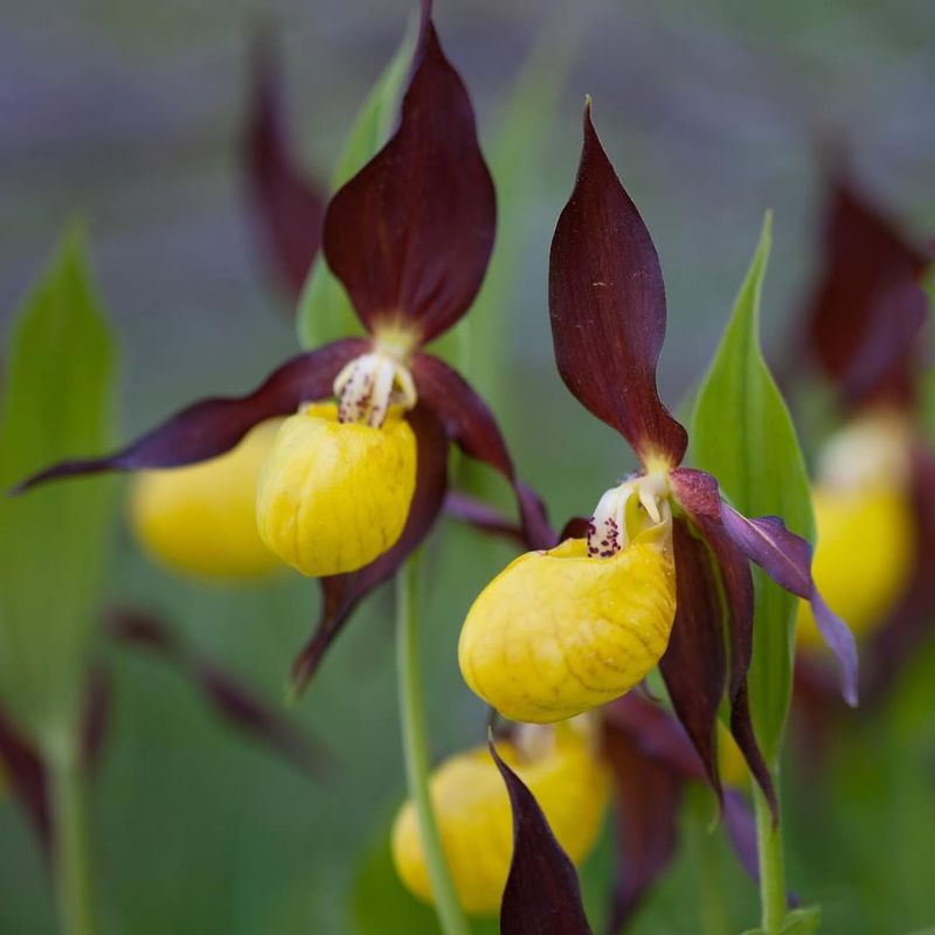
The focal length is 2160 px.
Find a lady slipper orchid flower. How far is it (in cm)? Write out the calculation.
Position in the image: (639, 524)
Opposite edges: (587, 109), (715, 787)
Size in the image = √((715 − 587)² + (787 − 109)²) = 690 px
Physical size ≈ 8.8 cm
Distance = focal length × physical size ÷ size in the image = 2160 × 8.8 ÷ 690 = 27.5 cm
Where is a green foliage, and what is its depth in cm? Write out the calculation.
Position in the image: (757, 482)
Opposite edges: (767, 215), (776, 753)
Size in the image = √((776 − 767)² + (753 − 215)²) = 538 px
Physical size ≈ 7.3 cm
Distance = focal length × physical size ÷ size in the image = 2160 × 7.3 ÷ 538 = 29.3 cm
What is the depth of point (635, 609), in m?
0.272
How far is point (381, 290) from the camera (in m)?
0.323
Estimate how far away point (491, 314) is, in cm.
43.4
